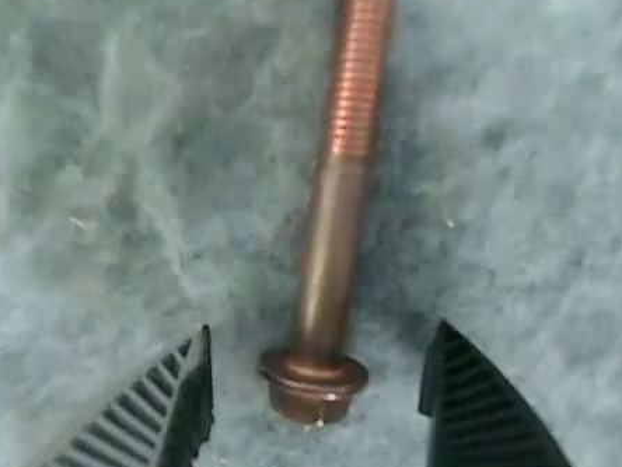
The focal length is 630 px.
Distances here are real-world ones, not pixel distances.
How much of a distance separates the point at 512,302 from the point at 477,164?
0.028 metres

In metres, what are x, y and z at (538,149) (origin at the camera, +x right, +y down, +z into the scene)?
(0.041, -0.015, 0.119)

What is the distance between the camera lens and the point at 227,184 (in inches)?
4.59

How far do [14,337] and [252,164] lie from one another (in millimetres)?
59

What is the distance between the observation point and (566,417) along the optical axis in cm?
13.2

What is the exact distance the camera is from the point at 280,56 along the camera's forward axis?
0.112 metres

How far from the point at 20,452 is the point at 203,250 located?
2.36 inches

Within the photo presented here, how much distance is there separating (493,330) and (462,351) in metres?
0.019

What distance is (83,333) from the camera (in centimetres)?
12.3

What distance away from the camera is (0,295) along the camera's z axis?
0.121 m

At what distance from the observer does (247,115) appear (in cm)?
11.4

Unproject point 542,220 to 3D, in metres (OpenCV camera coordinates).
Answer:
(0.044, -0.002, 0.122)

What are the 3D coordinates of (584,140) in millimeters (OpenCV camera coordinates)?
(49, -17, 119)

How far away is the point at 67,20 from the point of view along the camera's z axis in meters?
0.109

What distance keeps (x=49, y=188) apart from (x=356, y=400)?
0.239ft

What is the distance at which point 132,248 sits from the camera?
0.391 ft

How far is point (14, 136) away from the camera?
0.372 ft

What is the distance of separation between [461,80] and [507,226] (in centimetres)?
2.9
